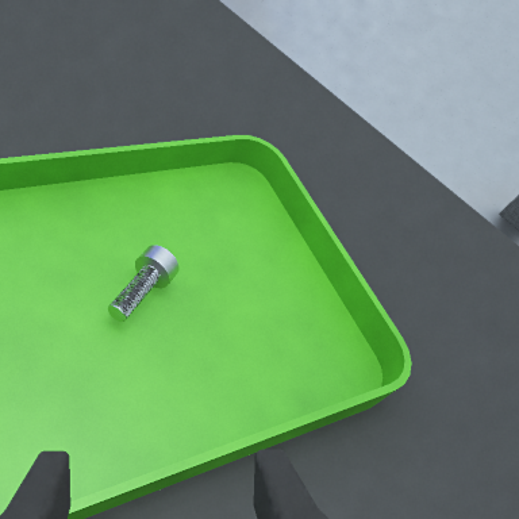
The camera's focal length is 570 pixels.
Current distance from fingertips to the bolt at (149,275) (m)? Roughly is fine. Reply in plain English.
approx 0.18 m

What's the left-right separation from the fingertips to the point at (307,135) (m)? Roughly is fine. Reply in plain English.
Approximately 0.12 m right.

Along the approach axis only, how far from the fingertips to the tray at (38,346) (m)? Roughly is fine. Reply in plain English.
0.15 m or so.

Which way must you shift to be aligned with the tray at (38,346): left or right? Reply in plain English.
I'm going with left.

